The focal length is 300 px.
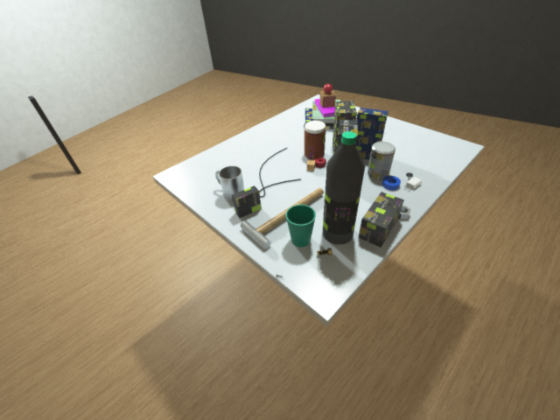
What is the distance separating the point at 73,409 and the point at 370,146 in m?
1.728

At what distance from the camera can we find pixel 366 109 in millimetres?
1015

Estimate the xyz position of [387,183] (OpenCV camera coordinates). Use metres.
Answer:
(0.352, -0.088, 0.969)

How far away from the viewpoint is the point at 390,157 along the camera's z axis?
0.956 meters

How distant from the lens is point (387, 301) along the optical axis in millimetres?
1656

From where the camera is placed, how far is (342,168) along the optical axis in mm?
654

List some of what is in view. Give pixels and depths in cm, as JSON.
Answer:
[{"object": "cup", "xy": [300, 217], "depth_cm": 81.8}, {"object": "hammer", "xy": [275, 220], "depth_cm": 86.3}, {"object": "box", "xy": [380, 219], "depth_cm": 77.4}]

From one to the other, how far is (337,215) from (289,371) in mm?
1022

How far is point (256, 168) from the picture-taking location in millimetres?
1103

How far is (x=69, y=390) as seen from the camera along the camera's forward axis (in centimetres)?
140.7

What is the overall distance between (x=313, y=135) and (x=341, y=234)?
425 mm

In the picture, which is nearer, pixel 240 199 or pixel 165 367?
pixel 240 199

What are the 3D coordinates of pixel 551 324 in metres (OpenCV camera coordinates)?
(1.395, 0.586, 1.516)

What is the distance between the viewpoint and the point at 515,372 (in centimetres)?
136.4

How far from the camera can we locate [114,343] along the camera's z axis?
5.128ft

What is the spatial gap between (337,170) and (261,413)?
1.192m

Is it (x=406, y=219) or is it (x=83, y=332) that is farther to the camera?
(x=83, y=332)

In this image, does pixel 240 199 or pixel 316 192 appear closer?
pixel 240 199
